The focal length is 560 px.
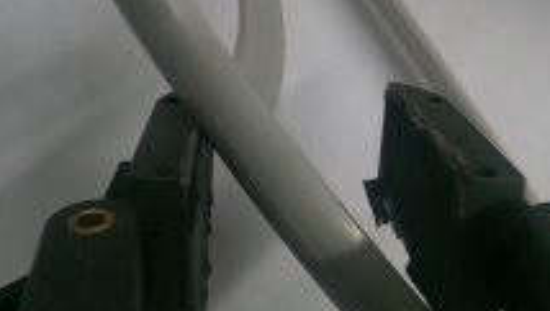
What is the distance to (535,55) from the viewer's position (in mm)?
193

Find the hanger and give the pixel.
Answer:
(271, 160)

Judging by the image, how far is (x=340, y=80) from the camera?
0.16m

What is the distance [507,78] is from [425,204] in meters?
0.11

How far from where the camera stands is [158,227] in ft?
0.24

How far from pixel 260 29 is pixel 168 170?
0.07 meters

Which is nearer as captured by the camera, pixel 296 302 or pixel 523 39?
pixel 296 302

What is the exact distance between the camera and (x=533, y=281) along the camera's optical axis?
0.227ft

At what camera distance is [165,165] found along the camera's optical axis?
76 mm

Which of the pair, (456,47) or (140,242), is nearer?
(140,242)

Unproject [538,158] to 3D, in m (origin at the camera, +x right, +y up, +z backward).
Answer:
(0.080, 0.000, -0.175)

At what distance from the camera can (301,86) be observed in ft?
0.51

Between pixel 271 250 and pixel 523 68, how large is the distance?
0.11 m

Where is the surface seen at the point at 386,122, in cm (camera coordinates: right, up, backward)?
(2.1, 0.6, -10.6)

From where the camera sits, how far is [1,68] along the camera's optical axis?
127mm

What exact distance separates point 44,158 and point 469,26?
0.14 m

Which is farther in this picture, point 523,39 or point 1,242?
point 523,39

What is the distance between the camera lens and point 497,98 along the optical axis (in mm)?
179
